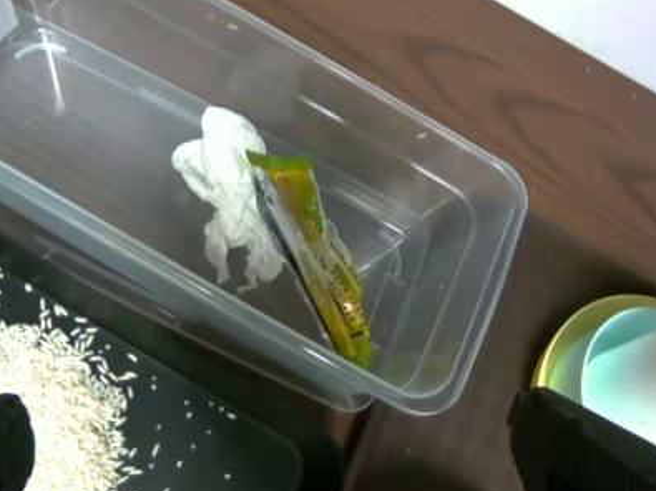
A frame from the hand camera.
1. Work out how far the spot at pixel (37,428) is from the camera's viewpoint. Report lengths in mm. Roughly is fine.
262 mm
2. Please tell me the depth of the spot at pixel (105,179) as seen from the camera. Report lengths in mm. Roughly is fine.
318 mm
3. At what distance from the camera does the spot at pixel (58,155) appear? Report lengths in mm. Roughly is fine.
314 mm
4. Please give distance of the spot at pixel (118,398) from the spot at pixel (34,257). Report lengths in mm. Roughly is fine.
90 mm
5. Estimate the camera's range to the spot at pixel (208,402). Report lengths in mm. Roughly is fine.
294 mm
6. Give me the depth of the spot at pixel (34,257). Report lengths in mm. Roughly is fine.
280 mm
